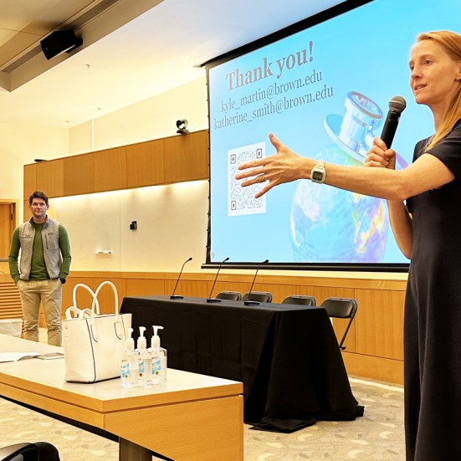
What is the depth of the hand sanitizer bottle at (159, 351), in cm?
186.9
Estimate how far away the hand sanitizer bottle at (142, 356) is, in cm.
185.1
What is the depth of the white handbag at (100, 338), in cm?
188.6
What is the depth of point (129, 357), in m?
1.828
